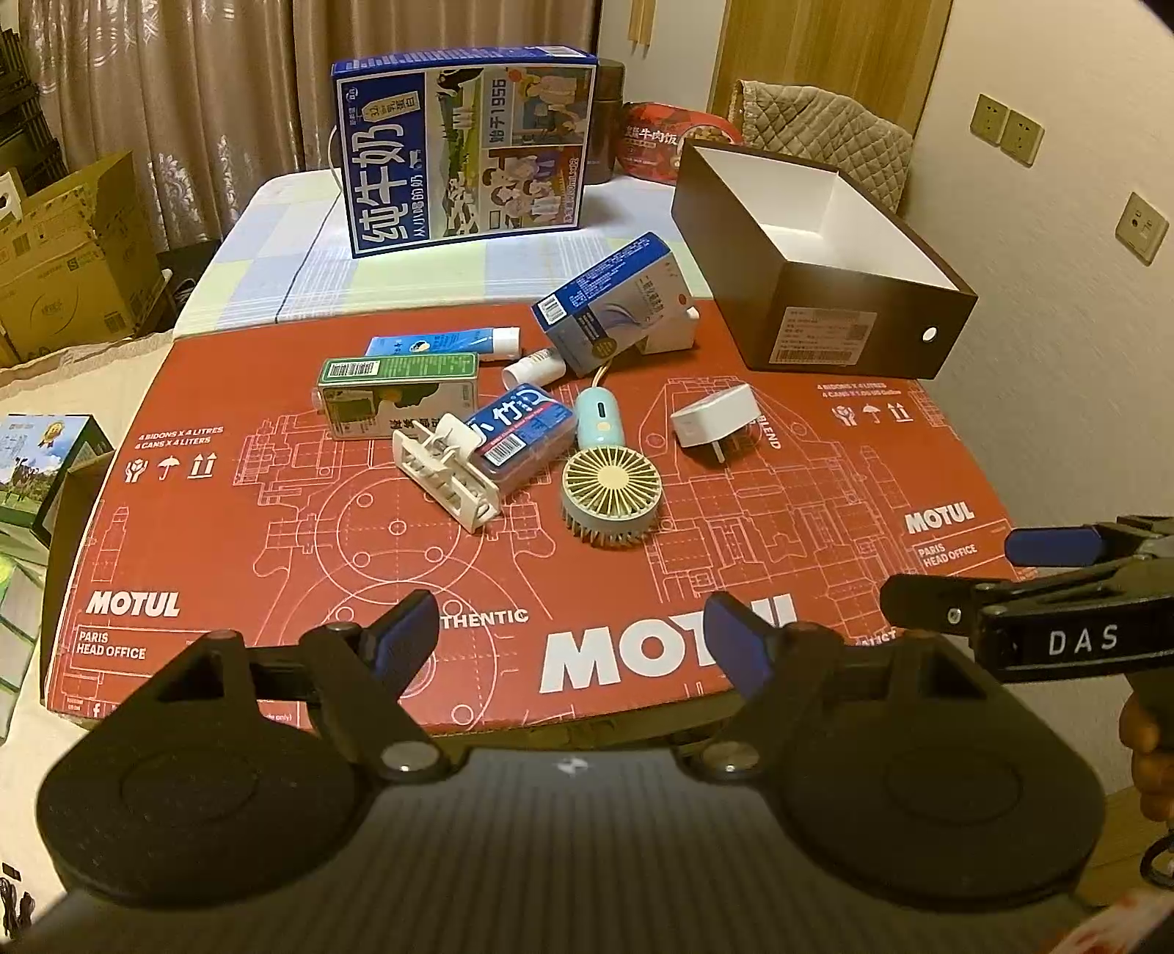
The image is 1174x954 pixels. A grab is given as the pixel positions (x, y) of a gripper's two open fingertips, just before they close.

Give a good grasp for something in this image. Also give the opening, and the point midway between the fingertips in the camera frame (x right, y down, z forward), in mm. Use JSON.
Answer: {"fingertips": [[663, 418], [758, 432]], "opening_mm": 75, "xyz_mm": [105, -30, 402]}

